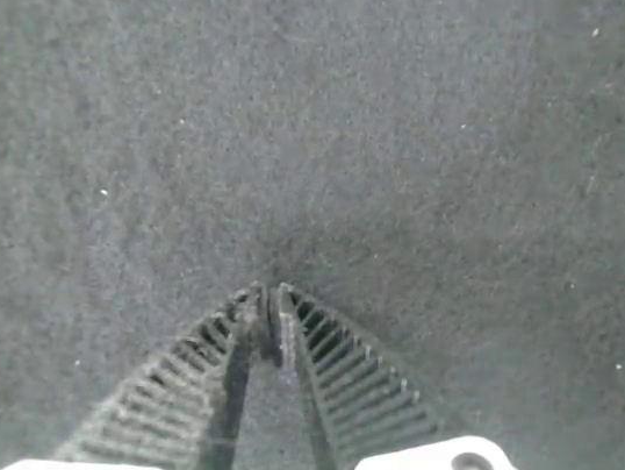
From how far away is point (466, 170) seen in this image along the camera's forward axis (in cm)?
12.7

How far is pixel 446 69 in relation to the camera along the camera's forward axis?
0.401ft

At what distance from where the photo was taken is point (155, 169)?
126 mm

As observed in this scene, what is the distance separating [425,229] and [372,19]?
0.166 ft

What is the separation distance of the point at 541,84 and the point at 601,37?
0.055 ft

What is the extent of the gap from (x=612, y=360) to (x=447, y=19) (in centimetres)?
9.4

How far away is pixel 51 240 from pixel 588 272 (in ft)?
0.432

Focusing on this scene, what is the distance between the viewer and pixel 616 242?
0.130 metres

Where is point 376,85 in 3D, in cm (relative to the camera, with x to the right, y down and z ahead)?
(1.5, -3.5, 12.2)

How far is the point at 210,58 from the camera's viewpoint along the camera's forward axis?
0.121m

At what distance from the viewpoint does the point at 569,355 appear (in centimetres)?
13.6

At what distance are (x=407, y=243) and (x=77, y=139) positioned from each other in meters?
0.083

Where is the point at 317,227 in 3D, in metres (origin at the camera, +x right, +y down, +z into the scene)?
(0.001, -0.002, 0.129)

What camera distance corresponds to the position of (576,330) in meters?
0.134

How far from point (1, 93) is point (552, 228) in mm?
134

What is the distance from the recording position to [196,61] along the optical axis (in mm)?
121

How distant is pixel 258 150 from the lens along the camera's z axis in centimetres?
12.5

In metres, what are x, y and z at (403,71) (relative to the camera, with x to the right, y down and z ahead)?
(0.021, -0.038, 0.122)
